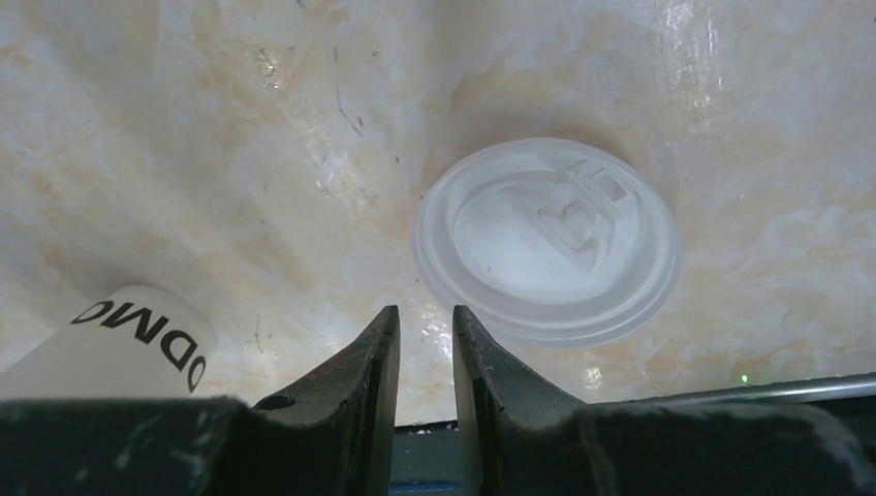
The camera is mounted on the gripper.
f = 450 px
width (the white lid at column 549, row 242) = 10.6 cm
